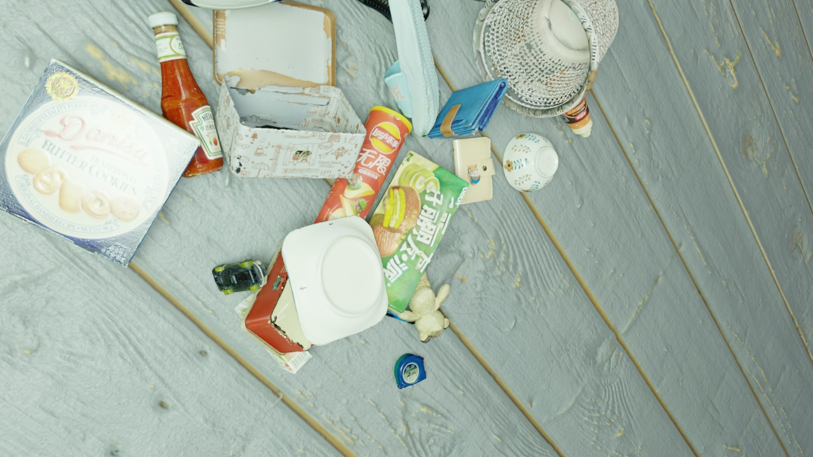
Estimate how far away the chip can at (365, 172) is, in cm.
89.4
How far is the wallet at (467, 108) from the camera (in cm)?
95.0
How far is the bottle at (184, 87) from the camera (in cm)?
75.4
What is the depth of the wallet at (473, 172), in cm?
104.0
